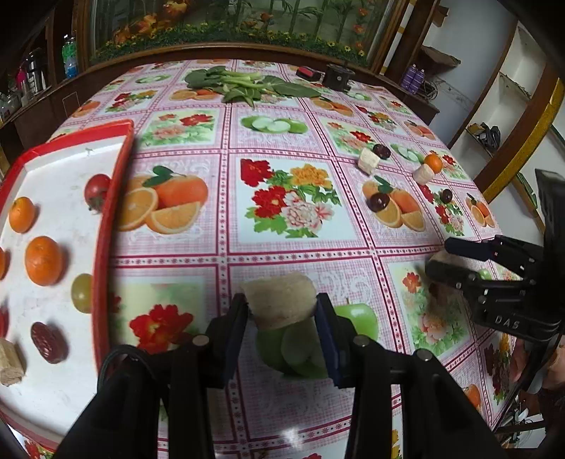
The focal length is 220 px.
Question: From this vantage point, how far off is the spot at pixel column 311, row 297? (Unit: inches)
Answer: 4.4

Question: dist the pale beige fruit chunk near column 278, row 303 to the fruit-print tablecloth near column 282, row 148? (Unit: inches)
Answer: 7.0

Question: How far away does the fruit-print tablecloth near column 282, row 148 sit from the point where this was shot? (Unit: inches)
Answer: 8.8

